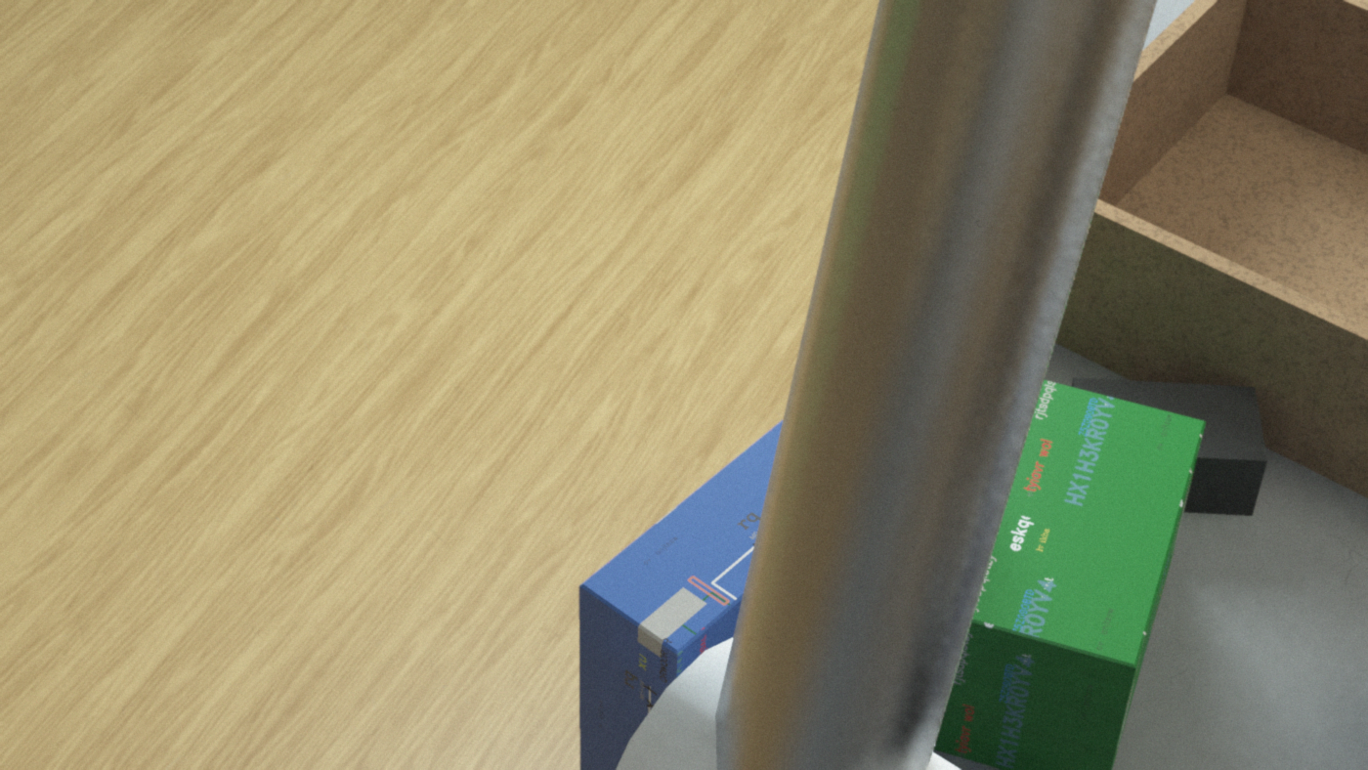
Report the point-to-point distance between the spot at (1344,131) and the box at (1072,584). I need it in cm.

Roughly 37.6 centimetres.

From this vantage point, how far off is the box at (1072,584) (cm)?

Roughly 83.7 centimetres.

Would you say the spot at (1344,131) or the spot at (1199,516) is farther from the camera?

The spot at (1344,131).

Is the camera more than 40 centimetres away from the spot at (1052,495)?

Yes.

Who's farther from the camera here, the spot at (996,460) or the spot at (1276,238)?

The spot at (1276,238).

